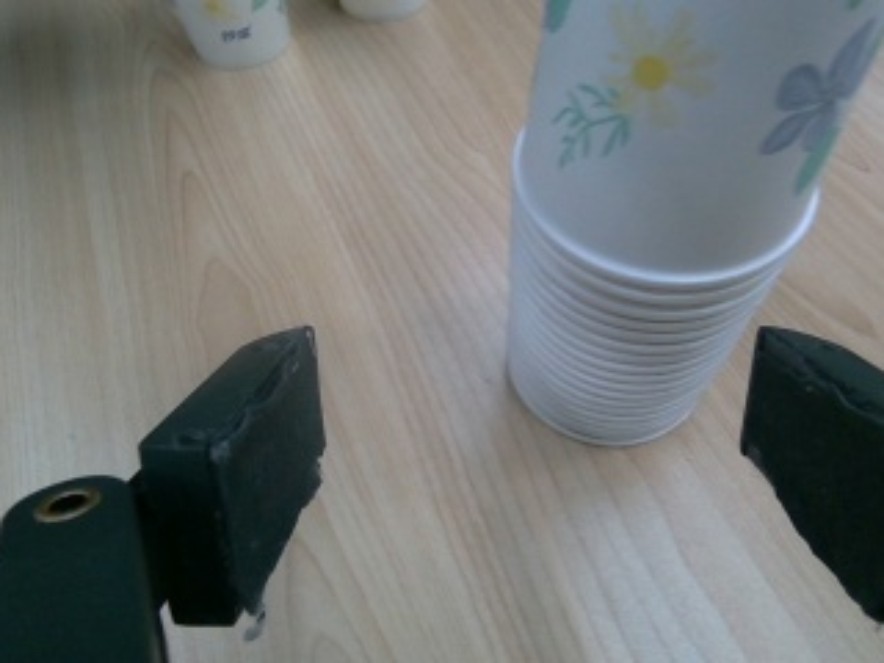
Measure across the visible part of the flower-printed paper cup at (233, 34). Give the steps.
Real span ≈ 5.0 cm
Edges: (189, 34), (288, 34)
Span in the image = 288 - 189 = 99 px
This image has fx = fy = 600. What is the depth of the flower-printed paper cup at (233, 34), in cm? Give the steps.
Distance = focal length * real span / span in the image = 600 * 5.0 / 99 = 30.3 cm
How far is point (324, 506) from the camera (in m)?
0.198
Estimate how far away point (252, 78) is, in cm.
31.9
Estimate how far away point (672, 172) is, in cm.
10.8
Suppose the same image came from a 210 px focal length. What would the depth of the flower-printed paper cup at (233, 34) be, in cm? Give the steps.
Distance = focal length * real span / span in the image = 210 * 5.0 / 99 = 10.6 cm
